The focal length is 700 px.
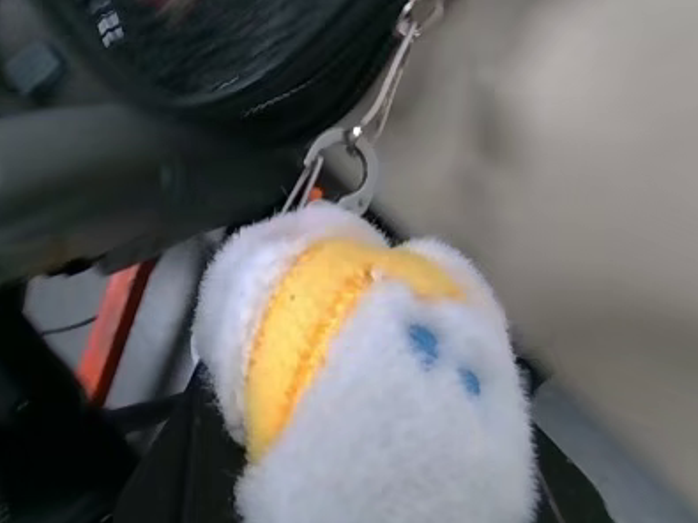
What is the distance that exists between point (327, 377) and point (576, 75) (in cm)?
11.1

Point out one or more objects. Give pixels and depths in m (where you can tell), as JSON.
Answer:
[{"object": "metal clip", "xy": [366, 131]}, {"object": "white-and-yellow plush charm", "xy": [375, 451], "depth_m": 0.060}]

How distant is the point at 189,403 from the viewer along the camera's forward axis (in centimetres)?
7.7

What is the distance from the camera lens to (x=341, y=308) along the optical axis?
2.56 inches

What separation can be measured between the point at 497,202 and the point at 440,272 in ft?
0.273

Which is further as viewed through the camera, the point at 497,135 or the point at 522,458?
the point at 497,135

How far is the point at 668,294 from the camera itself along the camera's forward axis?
0.143m

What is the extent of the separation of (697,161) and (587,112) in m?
0.023

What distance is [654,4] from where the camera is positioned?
14.8cm

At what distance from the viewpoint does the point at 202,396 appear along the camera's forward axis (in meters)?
0.076

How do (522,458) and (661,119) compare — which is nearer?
(522,458)

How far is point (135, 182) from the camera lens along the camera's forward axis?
1.338 feet

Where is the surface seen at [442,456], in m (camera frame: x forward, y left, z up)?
(0.062, -0.008, -0.017)

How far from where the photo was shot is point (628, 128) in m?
0.147

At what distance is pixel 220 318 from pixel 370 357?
0.063ft

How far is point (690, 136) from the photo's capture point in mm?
144

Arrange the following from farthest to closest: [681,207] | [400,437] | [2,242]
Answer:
[2,242]
[681,207]
[400,437]

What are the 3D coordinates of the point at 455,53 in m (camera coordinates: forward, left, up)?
(0.153, -0.022, 0.044)
